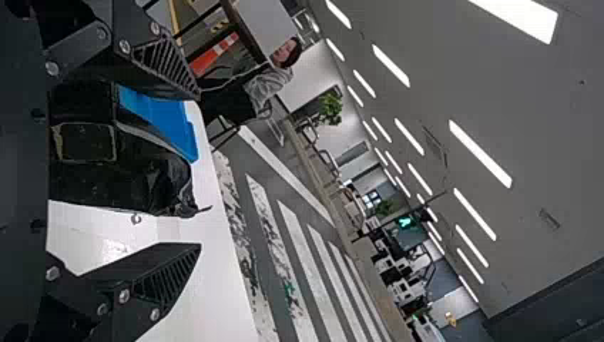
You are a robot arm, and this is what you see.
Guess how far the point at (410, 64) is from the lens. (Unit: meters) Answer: 4.981 m or so.
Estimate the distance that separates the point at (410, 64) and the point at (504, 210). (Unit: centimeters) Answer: 270.1 cm or so.
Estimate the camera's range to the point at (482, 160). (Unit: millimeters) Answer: I'd say 4363 mm.
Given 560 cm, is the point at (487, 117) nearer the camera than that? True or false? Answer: true
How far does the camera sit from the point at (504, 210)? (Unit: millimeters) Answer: The point at (504, 210) sits about 4714 mm away.
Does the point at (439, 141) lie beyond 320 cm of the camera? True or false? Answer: true
